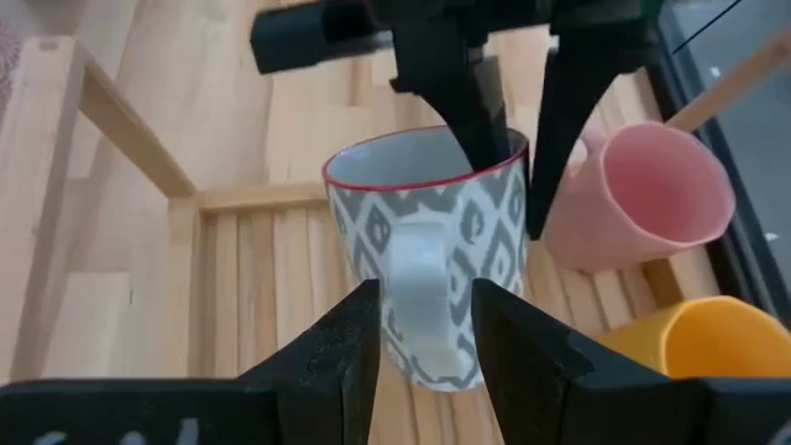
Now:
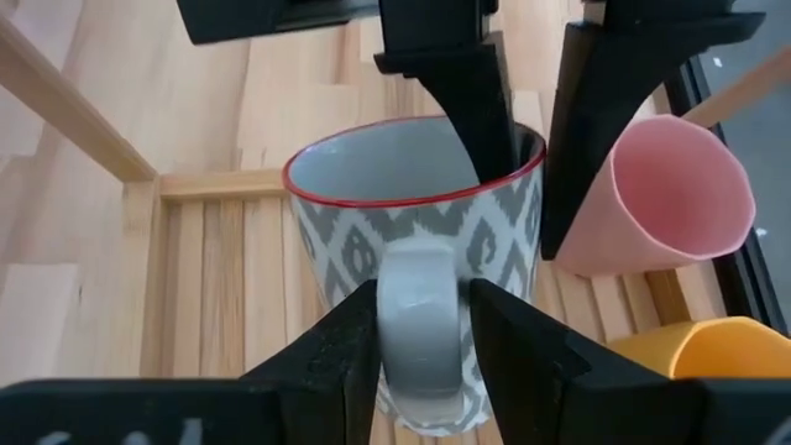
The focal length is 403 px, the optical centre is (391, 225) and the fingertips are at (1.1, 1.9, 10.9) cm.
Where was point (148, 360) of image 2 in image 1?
[193, 358]
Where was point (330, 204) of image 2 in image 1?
[358, 189]
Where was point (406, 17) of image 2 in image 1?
[413, 50]
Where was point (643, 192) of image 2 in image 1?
[633, 191]
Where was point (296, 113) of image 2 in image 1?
[316, 132]
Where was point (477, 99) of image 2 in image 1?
[469, 110]
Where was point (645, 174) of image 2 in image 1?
[634, 175]
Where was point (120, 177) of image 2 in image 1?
[166, 193]
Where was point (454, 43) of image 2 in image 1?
[449, 69]
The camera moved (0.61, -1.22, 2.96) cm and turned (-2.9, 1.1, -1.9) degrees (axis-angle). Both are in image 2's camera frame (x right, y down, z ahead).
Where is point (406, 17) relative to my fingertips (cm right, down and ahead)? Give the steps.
In image 1: (413, 50)
Lens distortion: small, but the parallax is too slight for a reliable depth
Estimated depth ≈ 9.7 cm
Right of the camera = (x - centre x) * depth / focal length = (406 - 391) * 9.7 / 403 = 0.4 cm
Down from the camera = (y - centre y) * depth / focal length = (17 - 225) * 9.7 / 403 = -5.0 cm
Offset = (right, down, depth) - fingertips = (0.4, -5.0, 9.7) - (1.1, 1.9, 10.9) = (-0.7, -6.9, -1.2) cm
Is that point where the fingertips would close? no
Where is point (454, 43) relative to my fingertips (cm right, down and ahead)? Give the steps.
In image 1: (449, 69)
Lens distortion: small
With the camera's turn undone = (449, 69) rotated by (2.9, -1.1, 1.9) degrees = (448, 47)
Disparity in x = 448 - 454 = -6 px, too small to triangulate
Estimated depth ≈ 9.8 cm
Right of the camera = (x - centre x) * depth / focal length = (454 - 391) * 9.8 / 403 = 1.5 cm
Down from the camera = (y - centre y) * depth / focal length = (43 - 225) * 9.8 / 403 = -4.4 cm
Offset = (right, down, depth) - fingertips = (1.5, -4.4, 9.8) - (1.1, 1.9, 10.9) = (0.4, -6.3, -1.1) cm
Is that point where the fingertips would close? no
